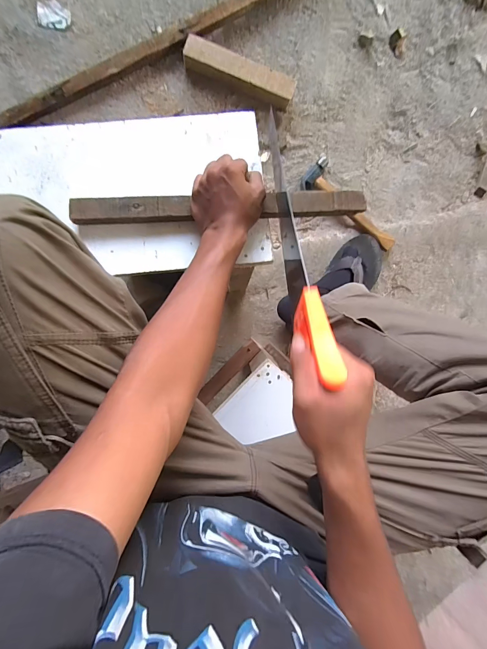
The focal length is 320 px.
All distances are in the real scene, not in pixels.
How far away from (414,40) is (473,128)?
23.0 centimetres

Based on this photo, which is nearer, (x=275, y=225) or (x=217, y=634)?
(x=217, y=634)

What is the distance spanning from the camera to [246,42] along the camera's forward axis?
68.7 centimetres

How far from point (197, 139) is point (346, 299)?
14.33 inches

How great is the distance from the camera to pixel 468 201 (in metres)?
0.717

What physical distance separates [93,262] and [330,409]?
24.8cm

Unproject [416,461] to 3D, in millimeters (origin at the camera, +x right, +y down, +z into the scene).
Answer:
(206, 162, 377)

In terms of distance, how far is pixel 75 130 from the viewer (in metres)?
0.448

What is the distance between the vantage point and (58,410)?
279 millimetres

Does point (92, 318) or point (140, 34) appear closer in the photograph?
point (92, 318)

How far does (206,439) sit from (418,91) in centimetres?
84.6

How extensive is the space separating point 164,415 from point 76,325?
111mm

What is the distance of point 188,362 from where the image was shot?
0.299 metres

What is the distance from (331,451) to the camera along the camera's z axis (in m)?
0.266

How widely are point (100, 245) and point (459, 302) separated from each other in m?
0.759

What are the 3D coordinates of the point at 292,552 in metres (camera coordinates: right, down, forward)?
(0.048, 0.223, 0.311)

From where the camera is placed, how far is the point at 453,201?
2.357 ft

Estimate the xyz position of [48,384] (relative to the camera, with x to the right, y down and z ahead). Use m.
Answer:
(-0.166, 0.051, 0.270)

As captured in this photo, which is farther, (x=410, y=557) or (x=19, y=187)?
(x=410, y=557)

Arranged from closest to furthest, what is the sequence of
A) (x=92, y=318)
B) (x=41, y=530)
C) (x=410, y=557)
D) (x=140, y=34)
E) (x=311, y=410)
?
(x=41, y=530) < (x=311, y=410) < (x=92, y=318) < (x=140, y=34) < (x=410, y=557)

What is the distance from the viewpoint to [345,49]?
2.260ft

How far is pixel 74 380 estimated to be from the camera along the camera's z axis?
28.4 cm

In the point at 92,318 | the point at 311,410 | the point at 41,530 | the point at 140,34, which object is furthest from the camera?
the point at 140,34
